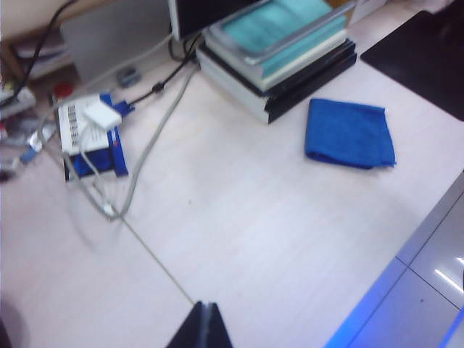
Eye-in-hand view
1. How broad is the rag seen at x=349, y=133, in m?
Around 0.165 m.
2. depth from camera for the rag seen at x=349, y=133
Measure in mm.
Around 641 mm.
